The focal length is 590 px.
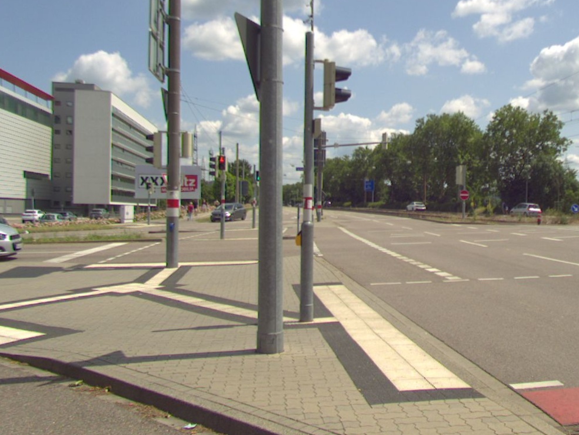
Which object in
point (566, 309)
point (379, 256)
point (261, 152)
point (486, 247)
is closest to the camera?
point (261, 152)

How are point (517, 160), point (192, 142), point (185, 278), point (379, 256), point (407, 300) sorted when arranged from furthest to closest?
1. point (517, 160)
2. point (379, 256)
3. point (192, 142)
4. point (185, 278)
5. point (407, 300)

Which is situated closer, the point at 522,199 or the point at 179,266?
the point at 179,266

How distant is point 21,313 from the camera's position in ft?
30.4

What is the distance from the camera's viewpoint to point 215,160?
23518 mm

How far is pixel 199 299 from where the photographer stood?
990cm

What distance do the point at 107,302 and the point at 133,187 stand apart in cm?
7110

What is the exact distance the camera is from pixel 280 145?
563 cm

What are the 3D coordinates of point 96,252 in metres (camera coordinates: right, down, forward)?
(-6.03, 1.08, 20.10)

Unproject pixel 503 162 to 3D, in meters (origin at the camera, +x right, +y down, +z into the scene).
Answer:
(28.74, -7.19, 75.69)

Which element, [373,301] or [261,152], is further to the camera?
[373,301]

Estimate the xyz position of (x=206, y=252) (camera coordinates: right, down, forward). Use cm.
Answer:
(-252, 107, 1924)

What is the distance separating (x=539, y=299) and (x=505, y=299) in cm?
51

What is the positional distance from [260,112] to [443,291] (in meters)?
5.25

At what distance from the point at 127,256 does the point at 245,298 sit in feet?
31.3

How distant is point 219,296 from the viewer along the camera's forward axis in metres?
10.2

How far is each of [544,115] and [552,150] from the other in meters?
4.51

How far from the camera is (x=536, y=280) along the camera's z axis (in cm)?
1048

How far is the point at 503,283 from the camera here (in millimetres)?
10306

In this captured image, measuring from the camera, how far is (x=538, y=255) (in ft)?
49.9

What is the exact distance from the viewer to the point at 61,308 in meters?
9.68

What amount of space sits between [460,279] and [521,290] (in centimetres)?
176

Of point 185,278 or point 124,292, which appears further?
point 185,278
